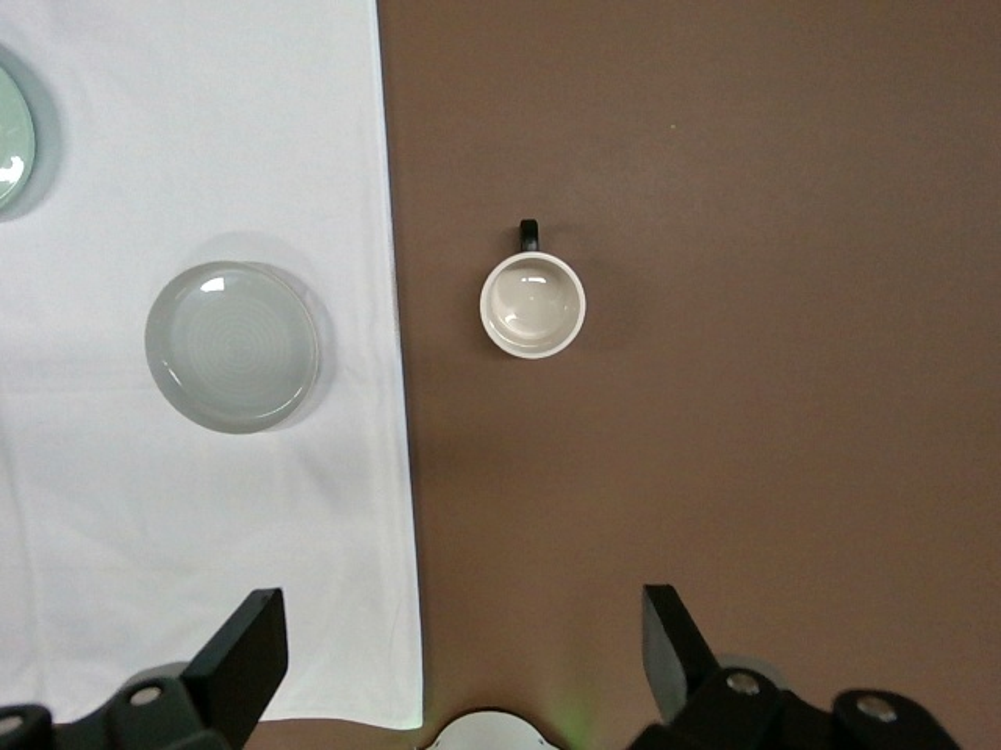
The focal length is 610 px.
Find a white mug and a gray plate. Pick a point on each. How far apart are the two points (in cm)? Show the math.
White mug: pixel (532, 305), depth ≈ 62.7 cm
Gray plate: pixel (235, 349), depth ≈ 64.7 cm
Difference in the image plane ≈ 32.1 cm
Depth difference = 64.7 − 62.7 = 2.0 cm
Distance = √(difference in the image plane² + depth difference²) = √(32.1² + 2.0²) = 32.2 cm
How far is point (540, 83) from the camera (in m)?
0.59
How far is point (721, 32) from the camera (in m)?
0.57
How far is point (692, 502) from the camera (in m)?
0.66
